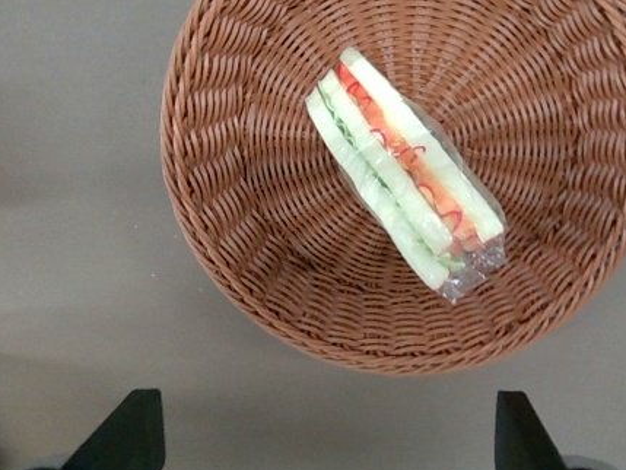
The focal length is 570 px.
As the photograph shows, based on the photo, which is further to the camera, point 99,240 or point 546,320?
point 99,240

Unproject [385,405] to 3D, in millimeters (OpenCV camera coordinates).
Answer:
(58, 133, 444)

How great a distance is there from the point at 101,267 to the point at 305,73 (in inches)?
8.27

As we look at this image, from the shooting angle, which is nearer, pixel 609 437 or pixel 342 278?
pixel 342 278

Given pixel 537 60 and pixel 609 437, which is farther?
pixel 609 437

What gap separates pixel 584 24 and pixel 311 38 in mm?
162

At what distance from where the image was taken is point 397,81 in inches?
13.73

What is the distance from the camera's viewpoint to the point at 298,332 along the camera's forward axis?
1.223ft

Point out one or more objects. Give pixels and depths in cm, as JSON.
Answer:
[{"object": "sandwich", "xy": [406, 170], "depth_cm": 28.7}, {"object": "basket", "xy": [241, 35], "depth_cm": 33.9}]

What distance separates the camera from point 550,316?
346 millimetres

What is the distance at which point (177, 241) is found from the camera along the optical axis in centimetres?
42.1

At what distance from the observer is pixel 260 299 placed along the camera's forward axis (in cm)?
37.5

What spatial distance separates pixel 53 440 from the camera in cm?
49.3

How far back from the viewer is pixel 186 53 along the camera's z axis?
32.5 centimetres

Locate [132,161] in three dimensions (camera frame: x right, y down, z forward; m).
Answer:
(-0.124, -0.051, 0.405)

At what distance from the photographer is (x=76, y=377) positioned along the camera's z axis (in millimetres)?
470

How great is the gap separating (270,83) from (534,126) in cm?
17.1

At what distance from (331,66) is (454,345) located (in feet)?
0.646
